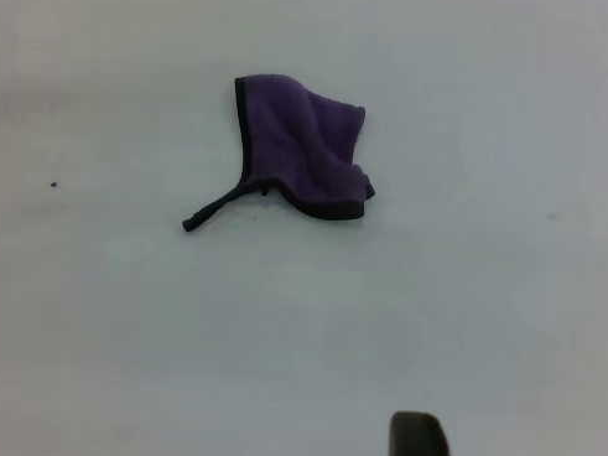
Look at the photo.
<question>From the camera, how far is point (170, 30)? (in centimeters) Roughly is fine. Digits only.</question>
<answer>65</answer>
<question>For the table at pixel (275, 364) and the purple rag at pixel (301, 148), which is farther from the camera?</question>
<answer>purple rag</answer>
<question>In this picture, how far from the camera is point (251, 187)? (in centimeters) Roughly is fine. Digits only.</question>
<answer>56</answer>
